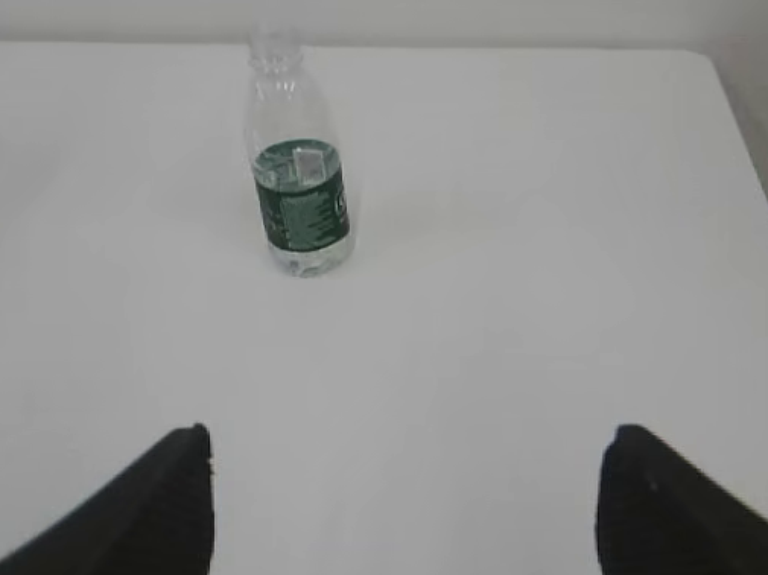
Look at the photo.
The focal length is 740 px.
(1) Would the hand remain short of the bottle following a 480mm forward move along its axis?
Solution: no
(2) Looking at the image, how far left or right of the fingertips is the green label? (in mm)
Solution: left: 55
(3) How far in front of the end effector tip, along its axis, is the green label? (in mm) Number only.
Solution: 375
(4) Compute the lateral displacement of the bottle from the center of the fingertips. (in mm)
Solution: left: 62
